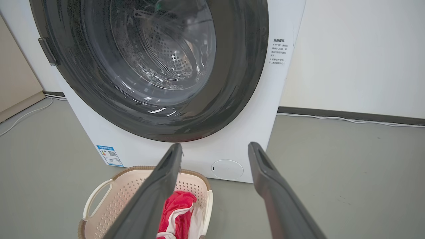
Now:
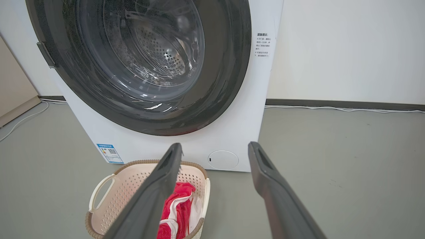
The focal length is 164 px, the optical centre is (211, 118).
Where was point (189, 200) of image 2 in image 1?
[189, 211]
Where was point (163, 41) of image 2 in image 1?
[171, 42]
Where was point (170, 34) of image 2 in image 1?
[179, 35]
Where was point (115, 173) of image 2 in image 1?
[113, 178]
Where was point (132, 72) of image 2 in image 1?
[138, 73]
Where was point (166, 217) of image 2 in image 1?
[164, 229]
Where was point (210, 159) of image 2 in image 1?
[213, 168]
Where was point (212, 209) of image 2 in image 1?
[214, 222]
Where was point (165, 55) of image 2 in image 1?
[172, 56]
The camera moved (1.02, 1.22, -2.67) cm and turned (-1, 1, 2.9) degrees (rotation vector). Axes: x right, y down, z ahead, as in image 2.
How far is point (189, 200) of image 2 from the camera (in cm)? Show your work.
In image 1: (189, 211)
Lens distortion: small
Without the rotation = (189, 211) rotated by (1, -1, -2.9) degrees = (191, 209)
Parallax in y = 209 - 200 = 9 px, too small to triangulate
Depth ~ 46.5 cm
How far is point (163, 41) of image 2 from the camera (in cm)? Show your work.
In image 1: (171, 42)
Lens distortion: small
Without the rotation = (171, 42) rotated by (1, -1, -2.9) degrees = (164, 40)
Parallax in x = 164 - 163 = 1 px, too small to triangulate
Depth ~ 40.3 cm
